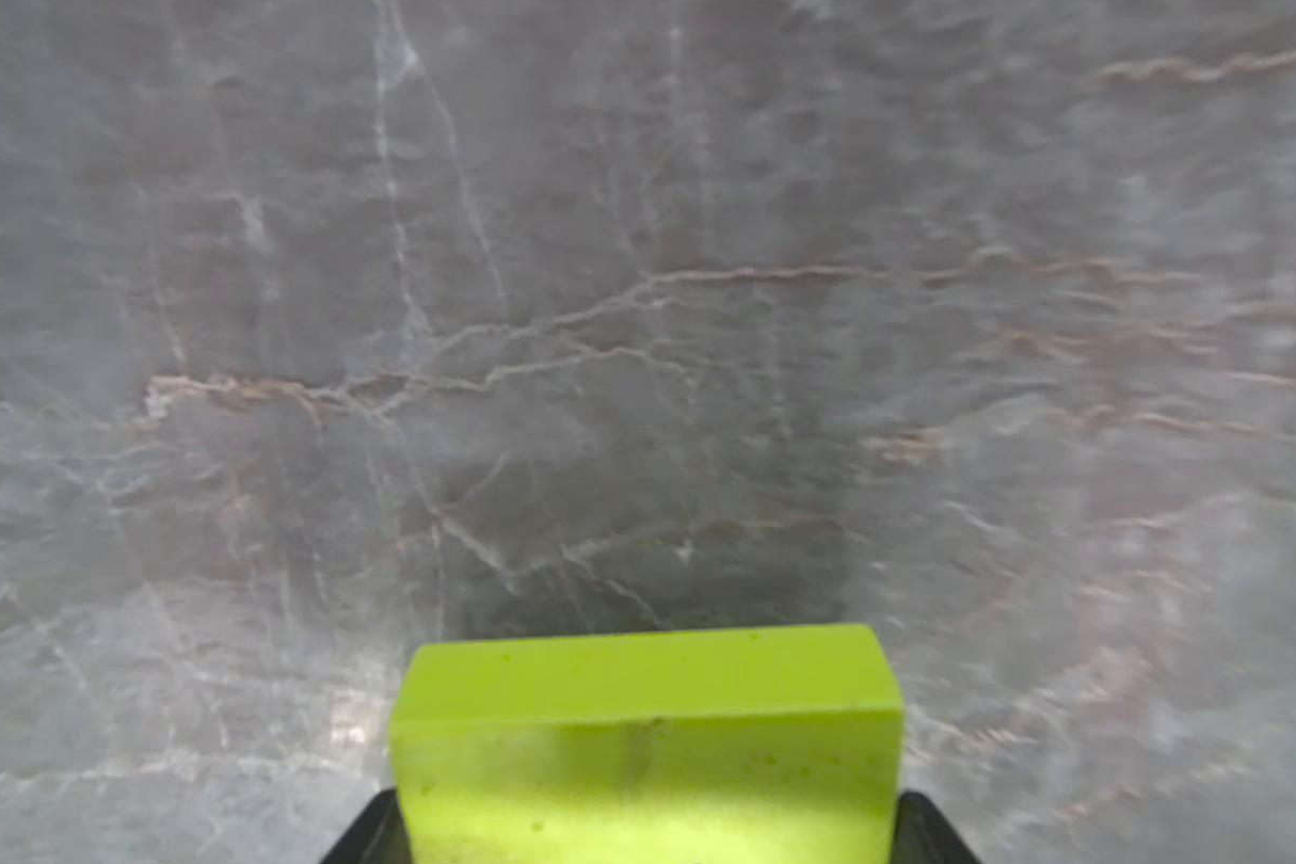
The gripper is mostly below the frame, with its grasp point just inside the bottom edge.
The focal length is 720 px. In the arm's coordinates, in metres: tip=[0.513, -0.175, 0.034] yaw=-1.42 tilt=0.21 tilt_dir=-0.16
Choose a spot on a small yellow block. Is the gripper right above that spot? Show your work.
Small yellow block: at (654, 767)
Where the gripper would land: (646, 835)
Gap right in the image ~ 0.001 m
Gap up in the image ~ 0.013 m
Image right, in the arm's axes = (cos(yaw), sin(yaw)) = (cos(-1.42), sin(-1.42)) = (0.150, -0.989)
Image up, in the arm's axes = (-sin(yaw), cos(yaw)) = (0.989, 0.150)
Move = gap right * image right + gap up * image up = 0.001 * (0.150, -0.989) + 0.013 * (0.989, 0.150) = (0.013, 0.001) m
Goal = tip + move = (0.513, -0.175) + (0.013, 0.001) = (0.526, -0.174) m
Length of the move = sqrt(0.013**2 + 0.001**2) = 0.013 m
Lined up (within 0.02 m)? 0.013 < 0.02, so yes
